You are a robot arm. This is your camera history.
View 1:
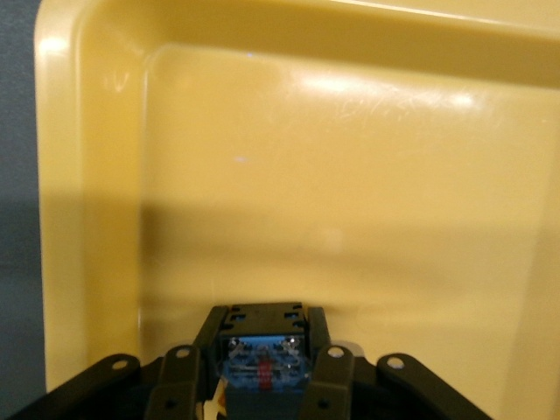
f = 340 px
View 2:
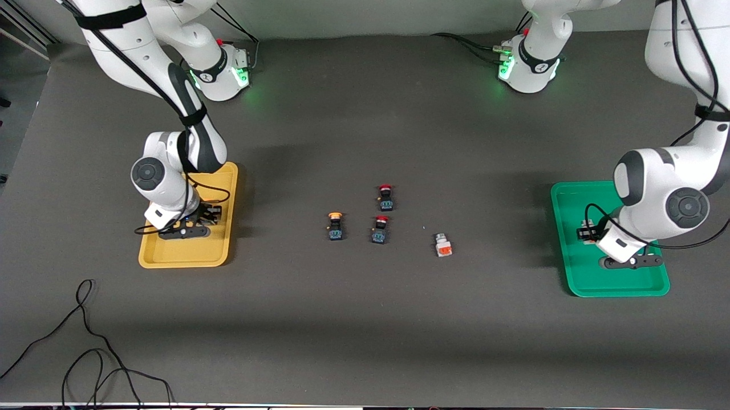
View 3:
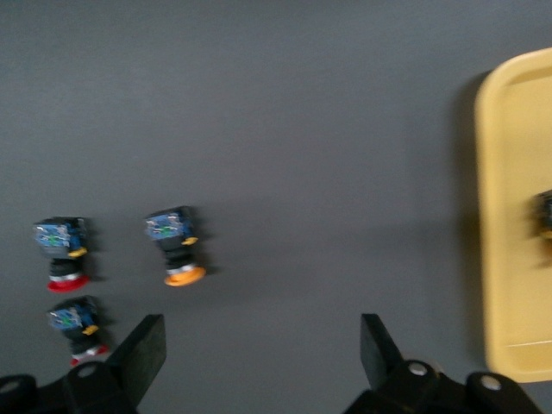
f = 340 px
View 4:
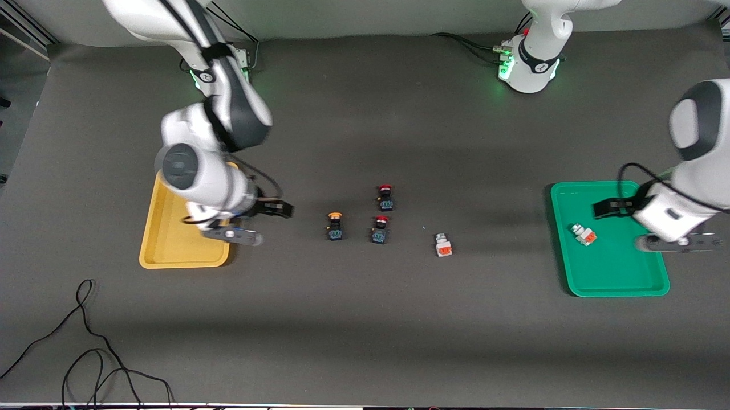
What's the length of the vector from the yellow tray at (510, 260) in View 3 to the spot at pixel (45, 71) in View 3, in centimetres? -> 50.7 cm.
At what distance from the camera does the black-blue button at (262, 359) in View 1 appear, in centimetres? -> 12.7 cm.
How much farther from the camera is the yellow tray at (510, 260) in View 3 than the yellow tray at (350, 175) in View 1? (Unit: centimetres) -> 19.5 cm.
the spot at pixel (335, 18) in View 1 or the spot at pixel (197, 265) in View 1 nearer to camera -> The spot at pixel (335, 18) in View 1.
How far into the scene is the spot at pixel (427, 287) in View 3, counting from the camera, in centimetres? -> 36.3 cm.
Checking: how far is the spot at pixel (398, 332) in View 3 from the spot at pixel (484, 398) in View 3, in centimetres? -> 31.7 cm.
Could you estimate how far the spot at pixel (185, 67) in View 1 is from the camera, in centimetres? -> 13.4 cm.
